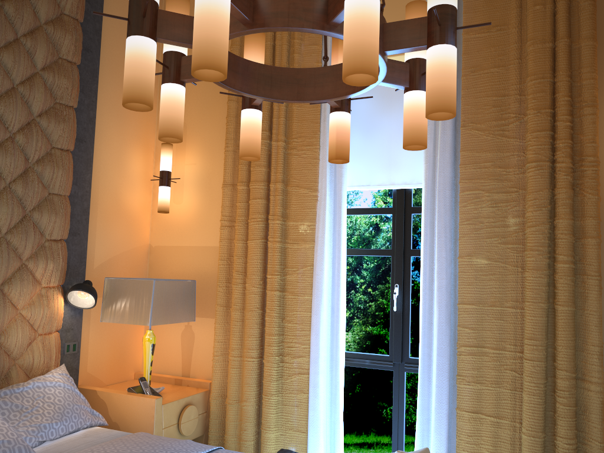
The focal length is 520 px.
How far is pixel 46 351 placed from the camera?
3216 millimetres

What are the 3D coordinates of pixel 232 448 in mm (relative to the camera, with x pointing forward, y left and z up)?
(3557, 475, -1436)

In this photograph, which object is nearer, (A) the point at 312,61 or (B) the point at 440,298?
(B) the point at 440,298

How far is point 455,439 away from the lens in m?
3.15

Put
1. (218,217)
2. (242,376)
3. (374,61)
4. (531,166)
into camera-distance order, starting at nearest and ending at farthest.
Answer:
1. (374,61)
2. (531,166)
3. (242,376)
4. (218,217)

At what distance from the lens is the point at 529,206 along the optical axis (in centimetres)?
296

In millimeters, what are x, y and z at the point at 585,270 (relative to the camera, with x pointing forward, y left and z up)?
(2858, -1549, -180)

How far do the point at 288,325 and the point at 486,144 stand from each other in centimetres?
171

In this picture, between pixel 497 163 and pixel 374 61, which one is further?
pixel 497 163

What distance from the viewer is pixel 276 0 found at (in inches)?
56.1

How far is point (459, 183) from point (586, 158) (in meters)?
0.69

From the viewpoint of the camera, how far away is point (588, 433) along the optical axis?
9.13ft

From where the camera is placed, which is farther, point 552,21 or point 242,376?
point 242,376

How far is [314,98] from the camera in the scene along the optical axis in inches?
78.5

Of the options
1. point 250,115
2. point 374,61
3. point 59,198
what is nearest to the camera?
point 374,61

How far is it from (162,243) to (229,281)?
0.80m

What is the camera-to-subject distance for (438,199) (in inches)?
127

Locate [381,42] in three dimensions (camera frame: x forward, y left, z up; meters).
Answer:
(1.58, -0.24, 0.59)

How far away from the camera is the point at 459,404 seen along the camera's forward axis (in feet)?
10.2

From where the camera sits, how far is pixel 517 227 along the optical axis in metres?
3.04

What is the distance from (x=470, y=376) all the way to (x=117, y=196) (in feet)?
9.05

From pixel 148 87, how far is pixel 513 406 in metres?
2.60

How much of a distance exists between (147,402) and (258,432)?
784 millimetres
